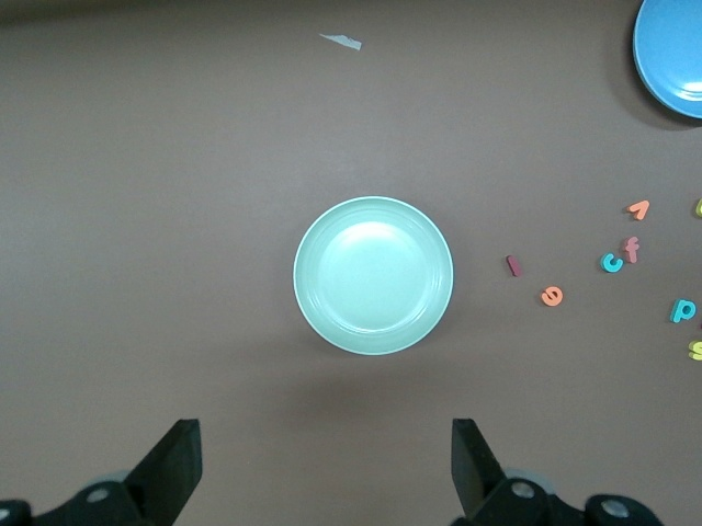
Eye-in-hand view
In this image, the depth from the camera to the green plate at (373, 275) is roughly 21 in.
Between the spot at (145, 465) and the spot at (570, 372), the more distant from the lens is the spot at (570, 372).
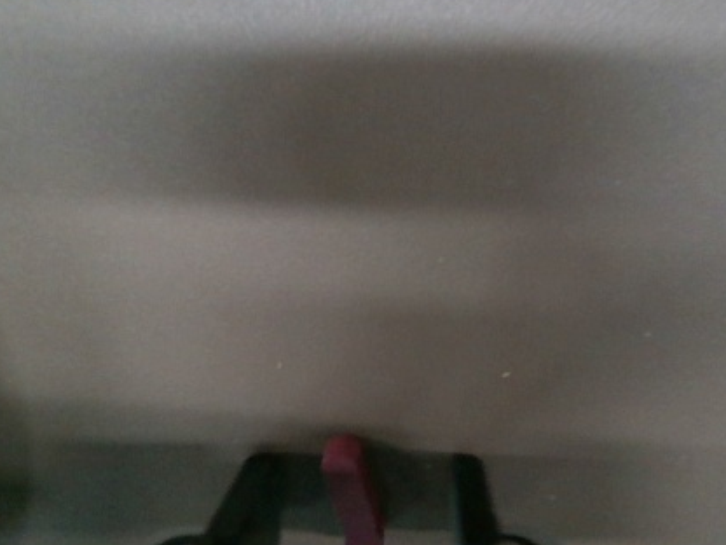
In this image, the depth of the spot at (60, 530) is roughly 7 in.
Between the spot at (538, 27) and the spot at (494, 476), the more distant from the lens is the spot at (494, 476).
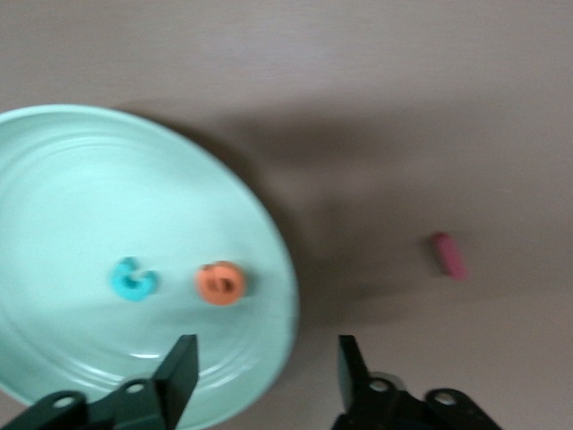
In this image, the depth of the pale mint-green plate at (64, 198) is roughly 7 in.
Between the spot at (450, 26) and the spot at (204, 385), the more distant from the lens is the spot at (204, 385).
